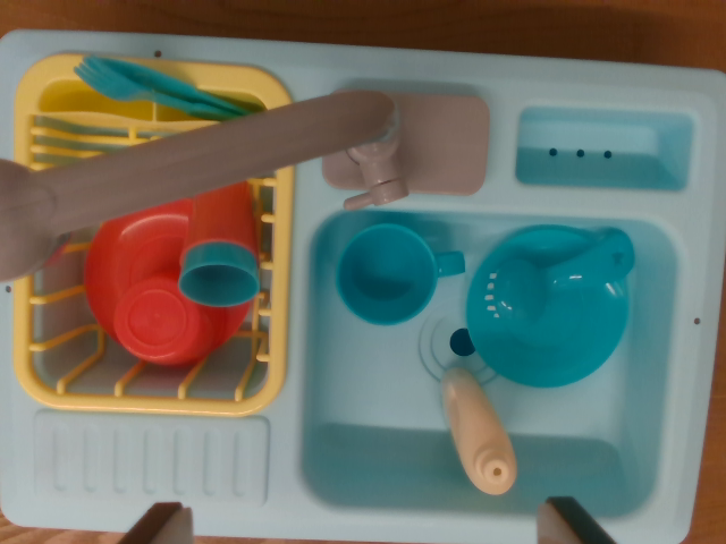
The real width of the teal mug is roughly 5.9 centimetres.
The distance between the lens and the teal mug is 43.4 centimetres.
